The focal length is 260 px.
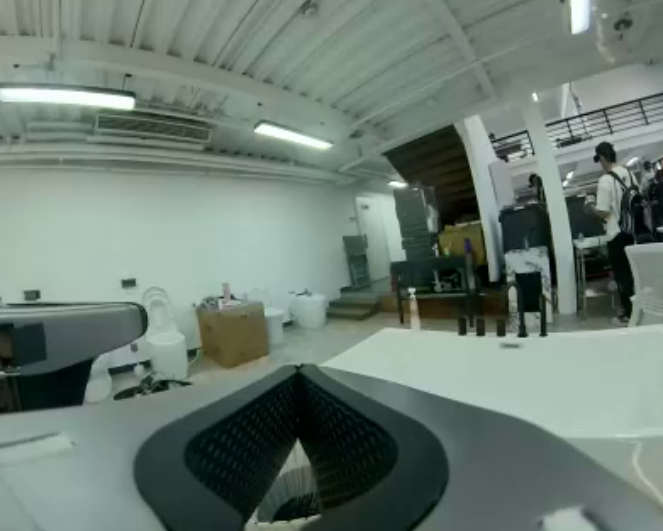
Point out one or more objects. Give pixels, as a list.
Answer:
- bathtub [557,387]

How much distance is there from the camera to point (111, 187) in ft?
7.580

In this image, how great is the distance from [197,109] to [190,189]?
3.807 ft

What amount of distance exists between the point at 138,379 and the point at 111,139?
260.1 centimetres

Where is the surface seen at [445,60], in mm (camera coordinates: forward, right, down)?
(2105, 1255, -2097)

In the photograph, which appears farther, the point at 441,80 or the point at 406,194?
the point at 406,194

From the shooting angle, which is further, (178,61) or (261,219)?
(261,219)

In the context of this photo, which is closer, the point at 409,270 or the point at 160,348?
the point at 160,348

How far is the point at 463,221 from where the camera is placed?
4.042 meters

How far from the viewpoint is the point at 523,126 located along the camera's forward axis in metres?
5.452

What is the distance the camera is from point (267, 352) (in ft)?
9.521

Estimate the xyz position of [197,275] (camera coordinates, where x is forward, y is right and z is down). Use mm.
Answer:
(3096, -1759, 159)

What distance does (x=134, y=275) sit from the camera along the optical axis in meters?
2.515

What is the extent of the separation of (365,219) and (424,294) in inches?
114.61

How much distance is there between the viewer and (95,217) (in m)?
2.190

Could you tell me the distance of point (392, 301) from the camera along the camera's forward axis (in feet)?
13.455

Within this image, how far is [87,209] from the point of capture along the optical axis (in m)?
2.114

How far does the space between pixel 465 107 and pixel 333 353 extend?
3.449 m
